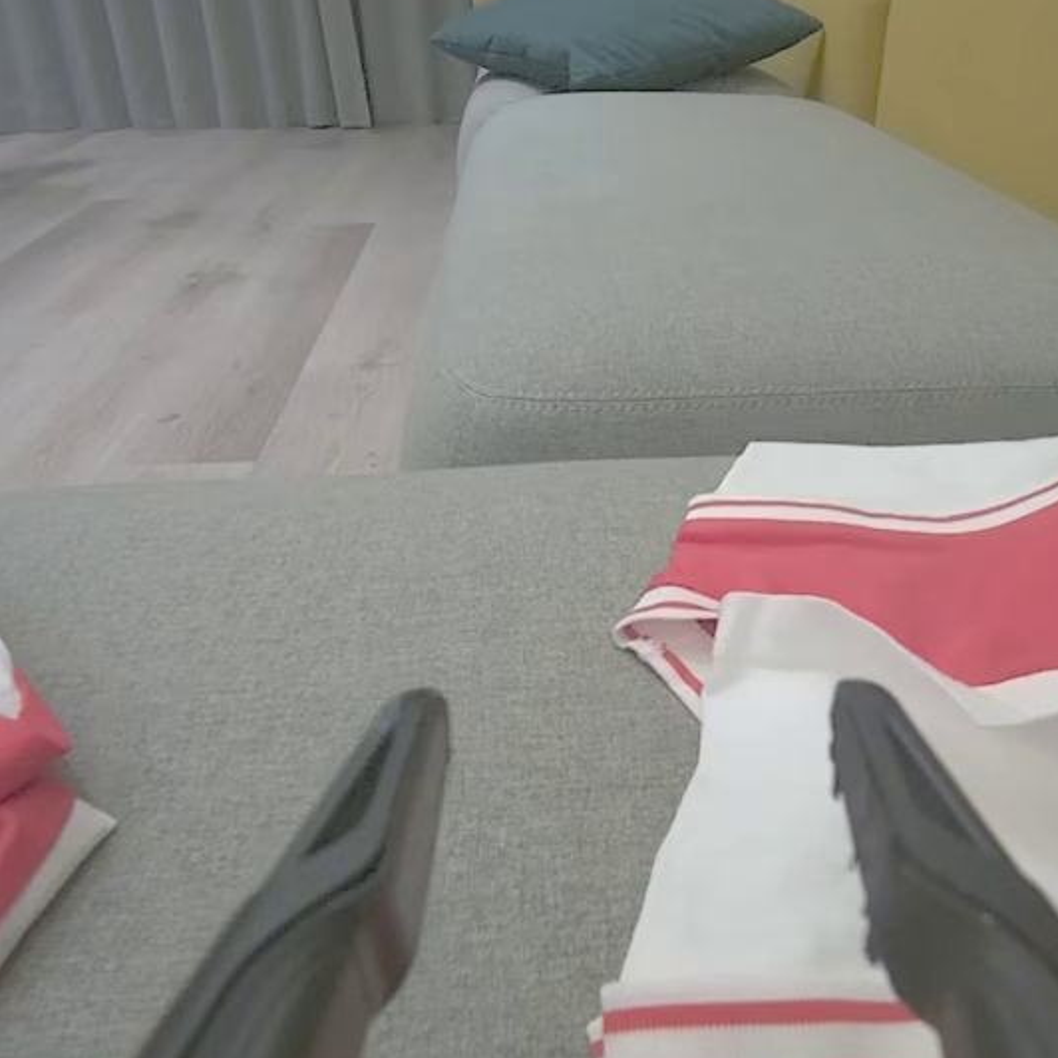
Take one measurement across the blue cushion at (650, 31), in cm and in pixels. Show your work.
True size: about 65.1 cm
Edge pixels: (434, 36), (820, 28)
Size in the image = sqrt((820 - 434)^2 + (36 - 28)^2) = 386 px
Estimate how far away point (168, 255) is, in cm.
198.5
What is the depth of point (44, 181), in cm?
257.1
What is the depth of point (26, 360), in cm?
148.9
